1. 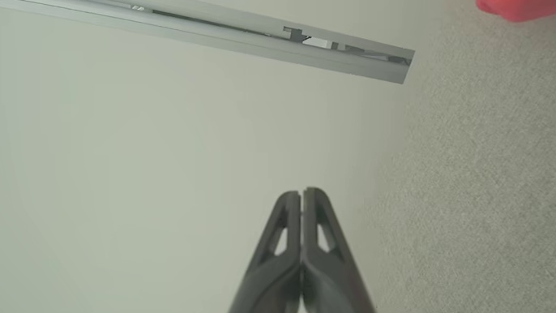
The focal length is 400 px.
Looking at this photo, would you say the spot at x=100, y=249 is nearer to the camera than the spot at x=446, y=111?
no

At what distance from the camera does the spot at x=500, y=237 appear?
Its depth is about 226 mm.

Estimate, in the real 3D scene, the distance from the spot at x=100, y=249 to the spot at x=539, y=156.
Straight line: 1013 mm.

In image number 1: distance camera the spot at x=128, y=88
Somewhere near 804 mm.

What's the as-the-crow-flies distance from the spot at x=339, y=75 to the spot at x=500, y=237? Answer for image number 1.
Estimated: 589 mm.

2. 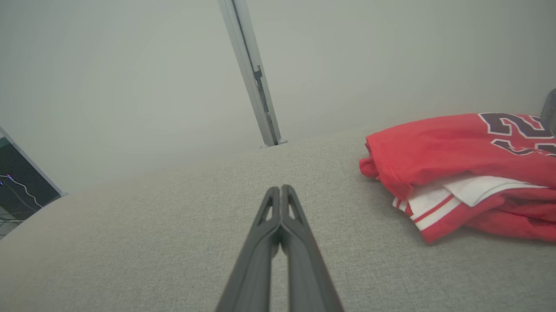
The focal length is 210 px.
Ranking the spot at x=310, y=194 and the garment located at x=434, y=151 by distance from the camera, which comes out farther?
That's the spot at x=310, y=194.

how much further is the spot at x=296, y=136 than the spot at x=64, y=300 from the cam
The spot at x=296, y=136 is 538 mm farther back.

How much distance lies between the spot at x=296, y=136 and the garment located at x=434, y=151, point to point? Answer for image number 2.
approx 583 mm

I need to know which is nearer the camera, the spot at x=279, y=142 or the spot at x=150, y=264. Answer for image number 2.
The spot at x=150, y=264, I think.

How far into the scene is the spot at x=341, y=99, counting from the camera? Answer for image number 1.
That's 801 mm.

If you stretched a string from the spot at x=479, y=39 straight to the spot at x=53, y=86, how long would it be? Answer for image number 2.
approx 1386 mm

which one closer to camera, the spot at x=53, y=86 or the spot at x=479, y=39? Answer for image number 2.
The spot at x=479, y=39, it seems.

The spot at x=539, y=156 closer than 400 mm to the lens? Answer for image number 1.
yes

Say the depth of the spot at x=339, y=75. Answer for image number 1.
Close to 778 mm.

